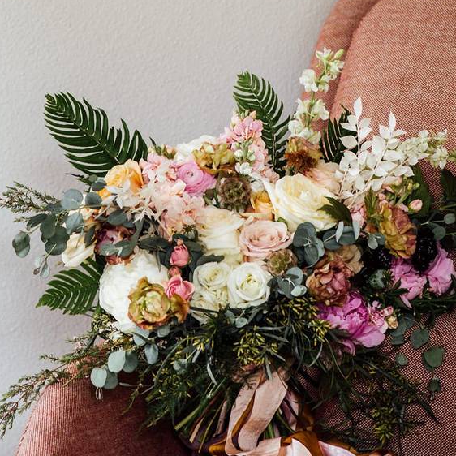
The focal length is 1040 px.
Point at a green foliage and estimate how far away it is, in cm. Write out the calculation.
Position in the image: (90, 135)
Edge pixels: (45, 107), (137, 160)
Size in pixels = √((137 − 45)² + (160 − 107)²) = 106 px
True size ≈ 12.7 cm
Distance from the camera = focal length × true size ÷ size in pixels = 1040 × 12.7 ÷ 106 = 124.6 cm
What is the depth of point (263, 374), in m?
1.141
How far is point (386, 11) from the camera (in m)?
1.388
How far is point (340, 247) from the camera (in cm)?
112.7
